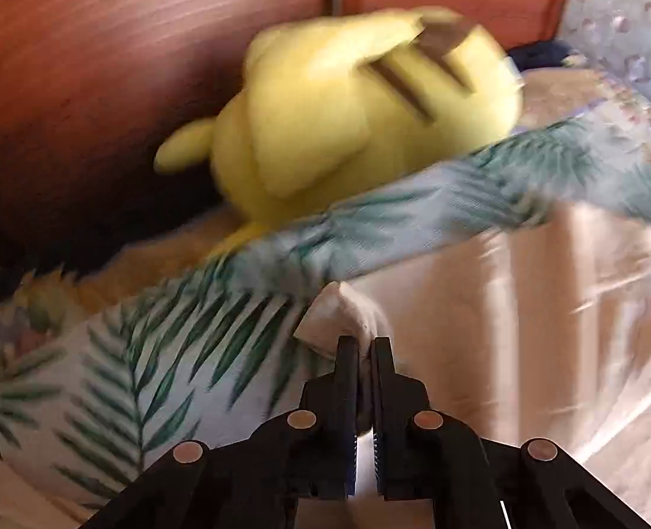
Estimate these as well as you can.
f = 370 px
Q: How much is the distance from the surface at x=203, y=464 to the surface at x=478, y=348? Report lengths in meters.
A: About 0.102 meters.
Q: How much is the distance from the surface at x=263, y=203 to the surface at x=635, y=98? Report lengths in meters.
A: About 1.186 meters.
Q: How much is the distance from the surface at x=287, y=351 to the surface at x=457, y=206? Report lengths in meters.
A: About 0.113 meters.
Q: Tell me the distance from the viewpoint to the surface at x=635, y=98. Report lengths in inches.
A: Roughly 30.1 inches from the viewpoint.
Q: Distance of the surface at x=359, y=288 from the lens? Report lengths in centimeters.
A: Approximately 15.1 centimeters.
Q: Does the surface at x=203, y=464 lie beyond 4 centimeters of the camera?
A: yes
